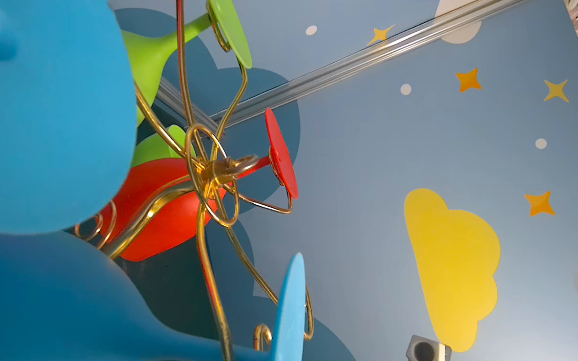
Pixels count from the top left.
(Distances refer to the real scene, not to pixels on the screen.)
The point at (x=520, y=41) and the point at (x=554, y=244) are 0.42 m apart.
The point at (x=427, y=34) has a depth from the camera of 0.84 m.
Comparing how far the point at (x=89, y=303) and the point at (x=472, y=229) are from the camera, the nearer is the point at (x=89, y=303).
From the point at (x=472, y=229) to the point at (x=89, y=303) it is 0.81 m.
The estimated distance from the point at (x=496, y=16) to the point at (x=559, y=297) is 0.59 m.
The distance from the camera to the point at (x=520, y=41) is 0.81 m.
